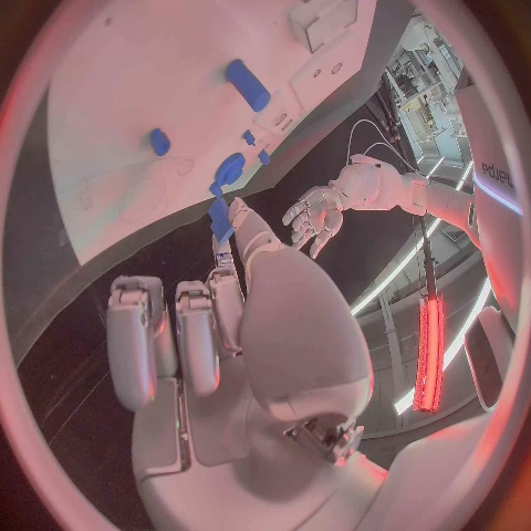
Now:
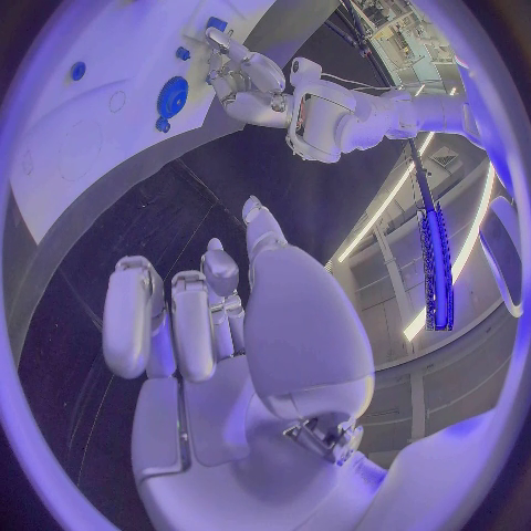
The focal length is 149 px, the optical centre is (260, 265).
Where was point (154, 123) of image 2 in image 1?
[209, 186]
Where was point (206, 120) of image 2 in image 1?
[247, 184]
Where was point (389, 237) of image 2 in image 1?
[393, 306]
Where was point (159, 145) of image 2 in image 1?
[207, 201]
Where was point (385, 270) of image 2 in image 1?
[385, 339]
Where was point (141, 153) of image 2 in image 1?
[190, 207]
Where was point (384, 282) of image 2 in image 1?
[382, 351]
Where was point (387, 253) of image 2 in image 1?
[389, 323]
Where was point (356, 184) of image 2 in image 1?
[368, 255]
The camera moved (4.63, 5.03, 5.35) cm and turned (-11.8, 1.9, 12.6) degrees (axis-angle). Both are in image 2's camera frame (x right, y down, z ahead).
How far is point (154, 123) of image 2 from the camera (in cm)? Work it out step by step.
Match in image 1: (209, 186)
Lens distortion: too large to triangulate
Depth by eye ≈ 16.9 cm
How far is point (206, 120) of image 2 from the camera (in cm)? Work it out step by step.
Match in image 1: (247, 184)
Lens distortion: too large to triangulate
Depth by eye ≈ 31.6 cm
